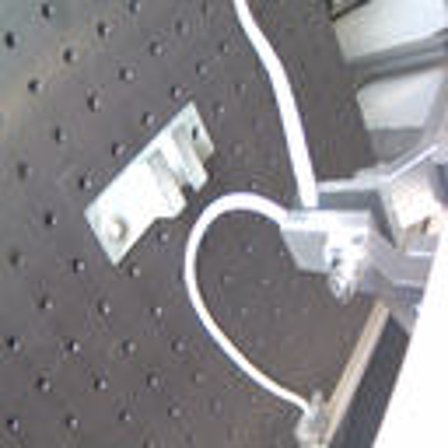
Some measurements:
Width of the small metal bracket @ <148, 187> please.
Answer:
3.7 centimeters
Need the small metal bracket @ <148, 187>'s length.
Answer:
8.9 centimeters
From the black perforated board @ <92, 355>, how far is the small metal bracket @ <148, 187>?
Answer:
8.1 centimeters
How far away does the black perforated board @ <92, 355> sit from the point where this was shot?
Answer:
20.6 centimeters
